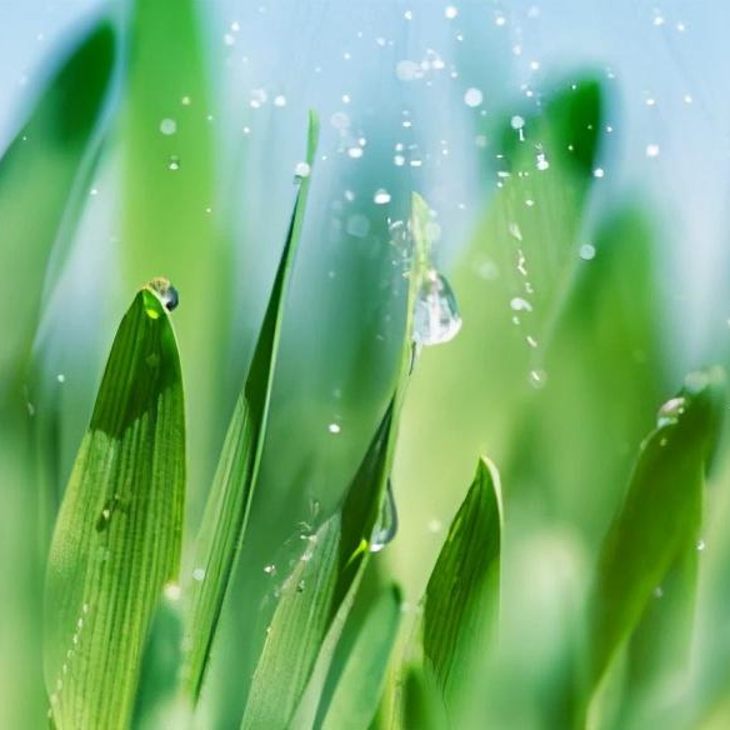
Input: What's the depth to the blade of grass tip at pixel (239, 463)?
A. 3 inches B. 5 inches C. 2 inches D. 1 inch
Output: A.
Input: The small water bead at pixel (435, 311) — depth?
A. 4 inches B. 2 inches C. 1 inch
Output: A.
